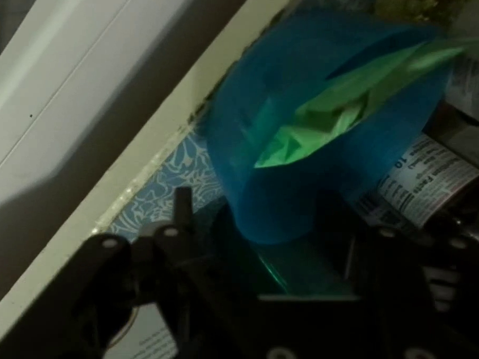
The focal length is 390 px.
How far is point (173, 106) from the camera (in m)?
0.189
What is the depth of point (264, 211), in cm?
18.7
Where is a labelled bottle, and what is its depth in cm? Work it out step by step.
Location: (438, 190)
Opposite edges: (419, 228), (470, 163)
Span in the image = √((470 − 419)² + (228 − 163)²) = 83 px
True span ≈ 4.3 cm
Depth = focal length × true span / span in the image = 390 × 4.3 / 83 = 20.2 cm
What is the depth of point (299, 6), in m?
0.173
